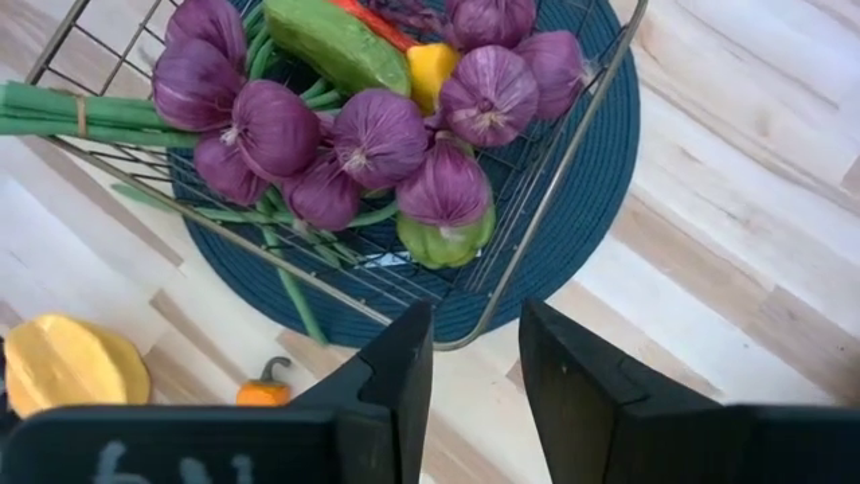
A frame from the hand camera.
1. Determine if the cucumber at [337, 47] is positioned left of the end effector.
Yes
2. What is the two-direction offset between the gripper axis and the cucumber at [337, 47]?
7.1 cm left / 7.5 cm up
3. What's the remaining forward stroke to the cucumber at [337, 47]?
Approximately 20.7 cm
